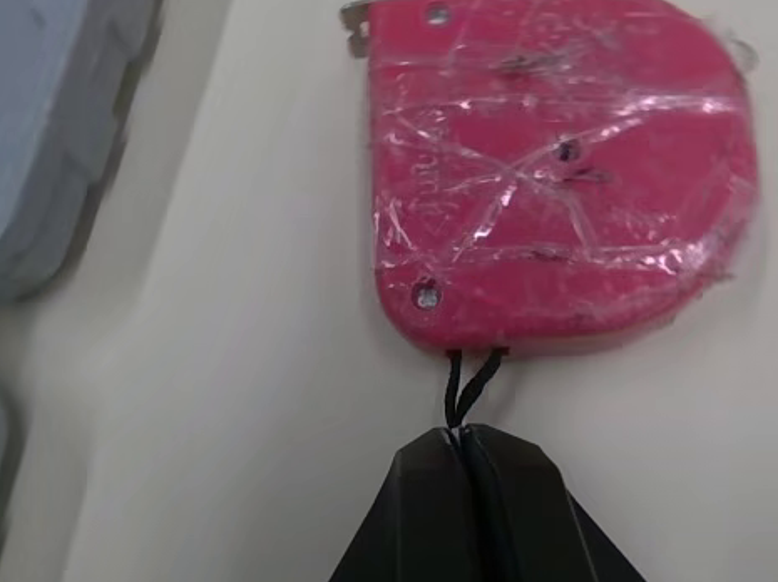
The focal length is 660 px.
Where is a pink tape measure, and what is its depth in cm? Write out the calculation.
Pixel: (566, 173)
Edge pixels: (374, 184), (754, 137)
Apparent span = sqrt((754 - 374)^2 + (184 - 137)^2) = 383 px
True span: about 5.8 cm
Distance from the camera = focal length * true span / apparent span = 660 * 5.8 / 383 = 10.0 cm
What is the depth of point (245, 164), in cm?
12.3
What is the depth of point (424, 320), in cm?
9.6
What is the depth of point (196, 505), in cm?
11.0
